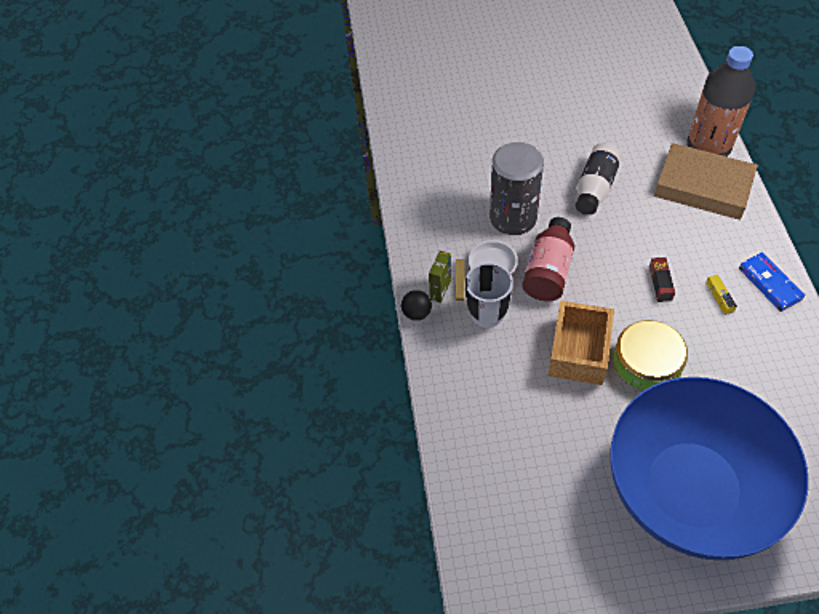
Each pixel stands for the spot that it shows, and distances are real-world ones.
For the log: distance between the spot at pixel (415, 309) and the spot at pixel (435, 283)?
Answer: 43 millimetres.
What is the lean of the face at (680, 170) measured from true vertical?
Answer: 90°.
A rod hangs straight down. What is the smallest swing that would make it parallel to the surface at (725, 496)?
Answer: 90°.
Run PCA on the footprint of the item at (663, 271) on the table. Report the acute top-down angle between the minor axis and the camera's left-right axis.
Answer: 2°.
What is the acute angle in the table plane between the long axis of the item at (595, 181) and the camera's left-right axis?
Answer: 67°.
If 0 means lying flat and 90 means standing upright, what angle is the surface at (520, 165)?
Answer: 0°.
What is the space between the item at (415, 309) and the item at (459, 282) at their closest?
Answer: 36 millimetres.
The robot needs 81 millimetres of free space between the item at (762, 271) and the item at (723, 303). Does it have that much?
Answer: No.
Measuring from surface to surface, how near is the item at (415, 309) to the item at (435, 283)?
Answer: 7 millimetres.
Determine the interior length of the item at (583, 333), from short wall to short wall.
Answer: 72 millimetres.
